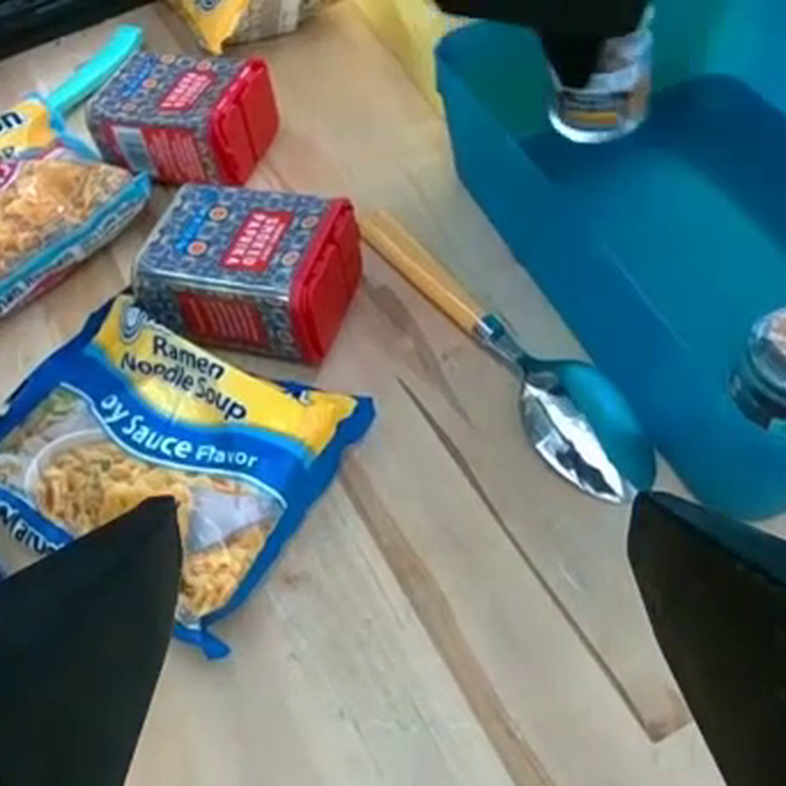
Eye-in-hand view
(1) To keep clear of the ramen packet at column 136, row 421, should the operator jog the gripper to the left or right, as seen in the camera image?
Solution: right
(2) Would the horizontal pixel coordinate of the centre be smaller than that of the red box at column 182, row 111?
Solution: no
